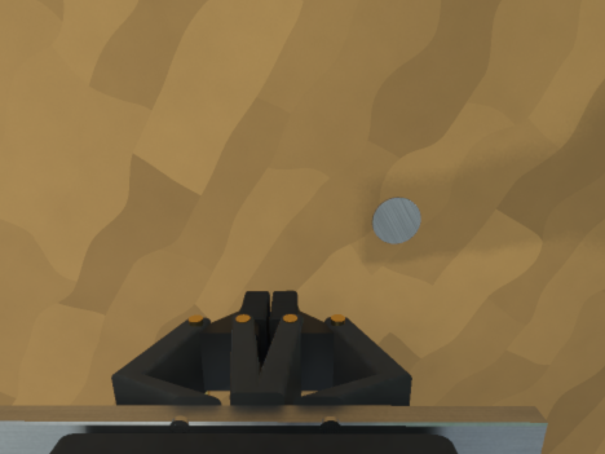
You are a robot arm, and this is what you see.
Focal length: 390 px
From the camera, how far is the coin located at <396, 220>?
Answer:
0.192 meters
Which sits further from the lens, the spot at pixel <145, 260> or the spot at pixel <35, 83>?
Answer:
the spot at pixel <145, 260>
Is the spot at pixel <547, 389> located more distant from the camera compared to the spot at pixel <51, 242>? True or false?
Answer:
true
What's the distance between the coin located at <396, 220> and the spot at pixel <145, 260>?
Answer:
0.125 meters
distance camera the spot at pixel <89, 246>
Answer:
0.188 meters
